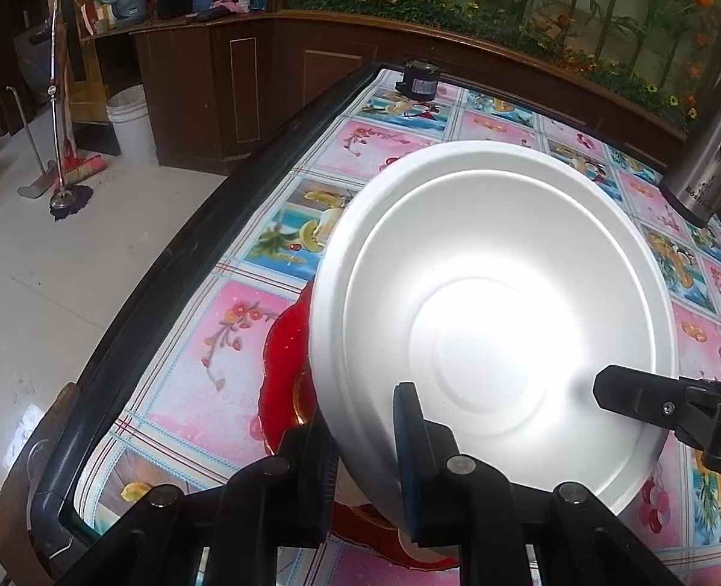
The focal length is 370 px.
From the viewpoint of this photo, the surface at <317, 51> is 1183 millimetres away.
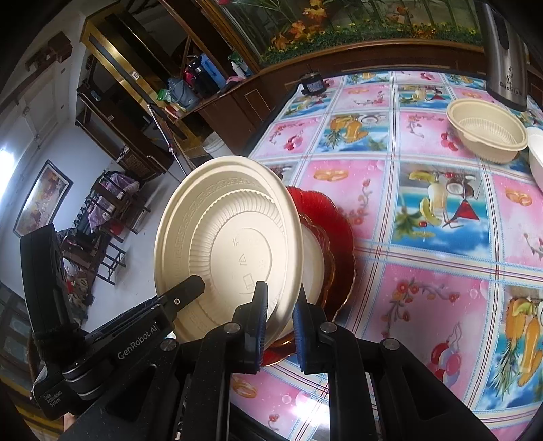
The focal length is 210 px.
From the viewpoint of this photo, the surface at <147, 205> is 2908 millimetres away.
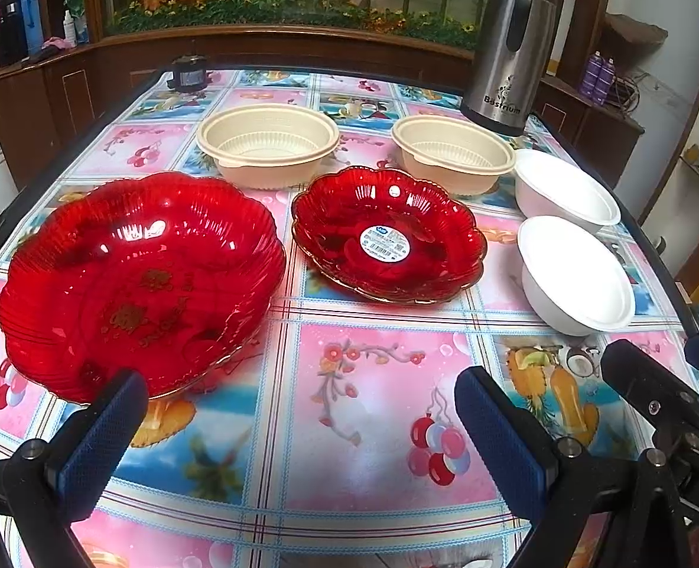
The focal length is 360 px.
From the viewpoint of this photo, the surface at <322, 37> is 1079 millimetres away.
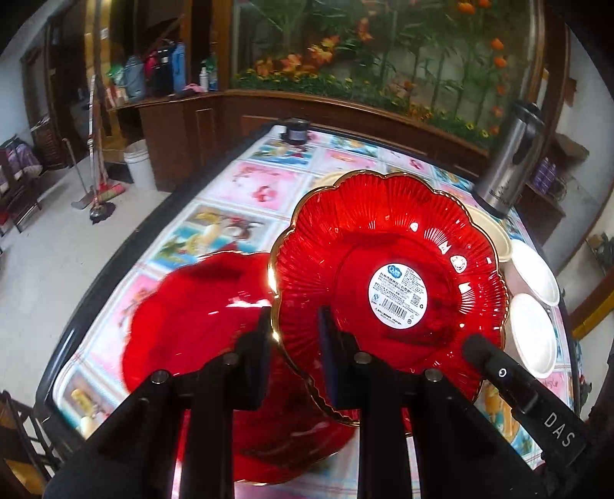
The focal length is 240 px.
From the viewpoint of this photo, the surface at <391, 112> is 1043 millimetres away.
